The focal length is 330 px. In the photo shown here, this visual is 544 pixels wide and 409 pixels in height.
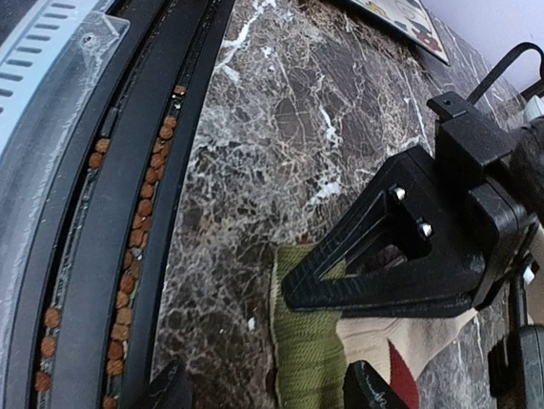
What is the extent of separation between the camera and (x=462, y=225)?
4.21 inches

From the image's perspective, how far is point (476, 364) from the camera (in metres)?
0.20

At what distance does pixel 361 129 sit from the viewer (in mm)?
227

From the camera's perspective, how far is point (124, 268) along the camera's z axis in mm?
130

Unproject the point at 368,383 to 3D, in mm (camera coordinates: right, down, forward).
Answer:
(26, 48, 76)

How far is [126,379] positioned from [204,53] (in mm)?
184

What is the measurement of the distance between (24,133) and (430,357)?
26.1cm

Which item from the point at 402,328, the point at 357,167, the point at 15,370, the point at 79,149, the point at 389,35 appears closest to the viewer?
the point at 15,370

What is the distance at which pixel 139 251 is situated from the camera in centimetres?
13.4

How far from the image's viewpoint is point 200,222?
148 mm

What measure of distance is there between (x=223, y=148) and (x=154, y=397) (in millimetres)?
127

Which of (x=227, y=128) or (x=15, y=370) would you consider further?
(x=227, y=128)

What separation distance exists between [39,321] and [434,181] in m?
0.17

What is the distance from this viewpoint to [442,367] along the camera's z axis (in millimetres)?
182

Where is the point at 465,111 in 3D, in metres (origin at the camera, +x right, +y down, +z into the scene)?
(0.076, -0.037, 0.109)

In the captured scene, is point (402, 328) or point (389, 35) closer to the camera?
point (402, 328)

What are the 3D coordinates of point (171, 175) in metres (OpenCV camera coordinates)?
(-0.048, -0.014, 0.150)

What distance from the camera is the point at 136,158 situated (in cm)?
14.5

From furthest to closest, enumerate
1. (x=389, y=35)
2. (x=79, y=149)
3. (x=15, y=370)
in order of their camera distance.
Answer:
(x=389, y=35)
(x=79, y=149)
(x=15, y=370)

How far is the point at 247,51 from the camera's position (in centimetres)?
20.6

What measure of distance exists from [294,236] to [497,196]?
102 millimetres

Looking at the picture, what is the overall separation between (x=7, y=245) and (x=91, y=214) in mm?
41

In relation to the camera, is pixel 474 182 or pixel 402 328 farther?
pixel 402 328
